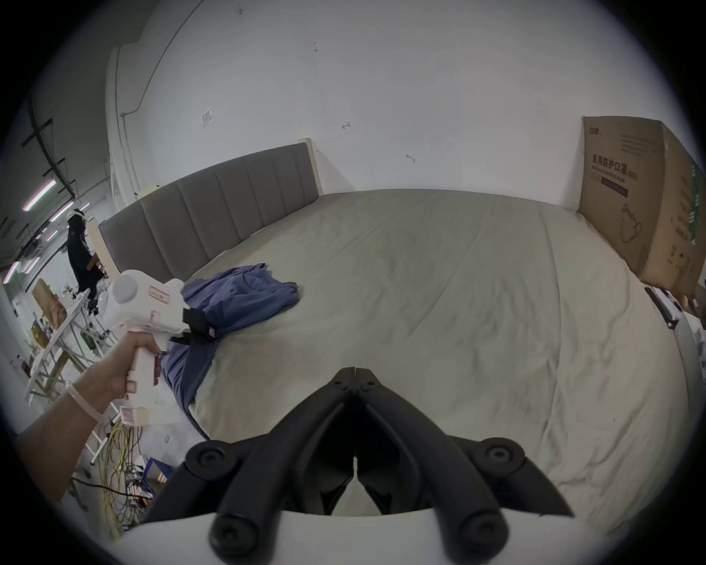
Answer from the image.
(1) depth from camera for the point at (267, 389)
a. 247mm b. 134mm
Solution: a. 247mm
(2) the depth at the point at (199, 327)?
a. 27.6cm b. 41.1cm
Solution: a. 27.6cm
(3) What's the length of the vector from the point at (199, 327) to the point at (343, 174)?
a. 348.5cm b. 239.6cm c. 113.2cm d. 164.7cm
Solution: c. 113.2cm
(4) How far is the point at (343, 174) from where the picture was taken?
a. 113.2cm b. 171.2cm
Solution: a. 113.2cm
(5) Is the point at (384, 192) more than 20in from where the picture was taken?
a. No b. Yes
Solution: b. Yes
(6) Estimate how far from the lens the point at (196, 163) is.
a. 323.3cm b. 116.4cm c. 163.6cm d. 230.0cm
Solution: c. 163.6cm
